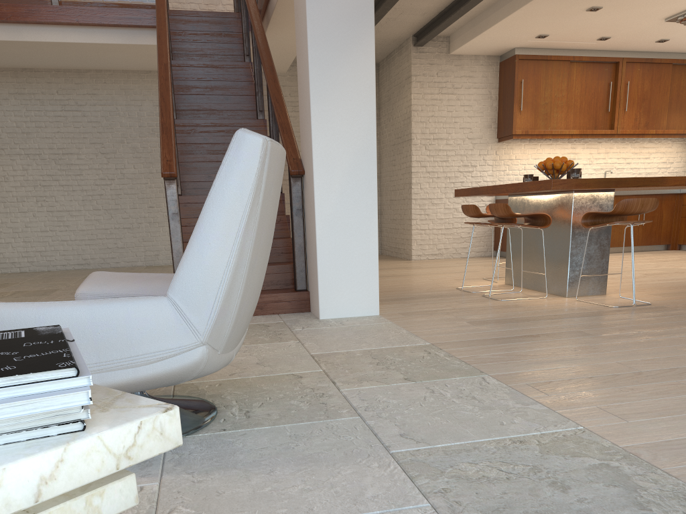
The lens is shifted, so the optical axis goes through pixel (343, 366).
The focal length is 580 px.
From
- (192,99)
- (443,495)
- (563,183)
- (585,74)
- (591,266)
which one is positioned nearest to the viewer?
(443,495)

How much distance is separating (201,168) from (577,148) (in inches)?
242

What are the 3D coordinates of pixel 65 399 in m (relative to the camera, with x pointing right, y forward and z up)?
(-0.31, 0.66, -0.04)

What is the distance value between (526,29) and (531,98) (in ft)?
3.72

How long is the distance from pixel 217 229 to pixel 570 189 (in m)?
3.29

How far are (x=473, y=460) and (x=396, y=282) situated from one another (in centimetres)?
459

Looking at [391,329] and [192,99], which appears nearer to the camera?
[391,329]

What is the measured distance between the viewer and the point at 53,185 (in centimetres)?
875

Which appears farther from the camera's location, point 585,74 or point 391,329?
point 585,74

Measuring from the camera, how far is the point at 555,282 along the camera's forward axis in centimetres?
492

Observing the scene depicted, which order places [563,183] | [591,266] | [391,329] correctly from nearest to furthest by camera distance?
[391,329] < [563,183] < [591,266]

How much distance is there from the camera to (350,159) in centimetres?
396

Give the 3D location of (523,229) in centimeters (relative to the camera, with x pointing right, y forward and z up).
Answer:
(165, 533, 124)

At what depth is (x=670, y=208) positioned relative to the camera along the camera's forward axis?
8.84 meters

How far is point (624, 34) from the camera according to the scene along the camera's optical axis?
744cm

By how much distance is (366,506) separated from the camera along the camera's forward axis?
1.52 meters

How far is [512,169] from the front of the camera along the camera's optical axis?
8.74 meters

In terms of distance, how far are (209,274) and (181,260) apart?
9 cm

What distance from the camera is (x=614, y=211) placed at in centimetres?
417

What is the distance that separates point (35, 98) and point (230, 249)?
28.1ft

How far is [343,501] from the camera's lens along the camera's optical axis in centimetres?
154

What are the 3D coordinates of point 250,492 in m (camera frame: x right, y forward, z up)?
(-0.26, 1.61, -0.35)

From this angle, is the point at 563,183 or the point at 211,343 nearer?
the point at 211,343
